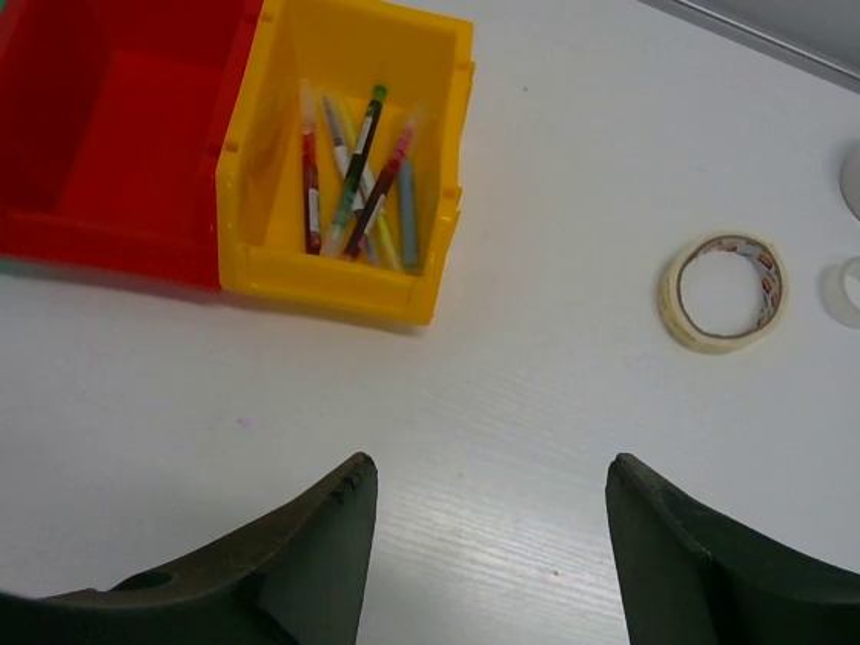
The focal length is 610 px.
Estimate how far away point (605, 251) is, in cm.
42.5
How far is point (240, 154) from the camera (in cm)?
30.2
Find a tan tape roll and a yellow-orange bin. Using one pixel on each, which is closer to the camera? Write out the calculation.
Tan tape roll: pixel (773, 277), depth ≈ 43.1 cm
Yellow-orange bin: pixel (349, 46), depth ≈ 37.4 cm
Compare the depths: 37.4 < 43.1
Closer: yellow-orange bin
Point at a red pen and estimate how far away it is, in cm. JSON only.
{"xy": [312, 188], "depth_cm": 37.6}
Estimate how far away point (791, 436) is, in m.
0.409
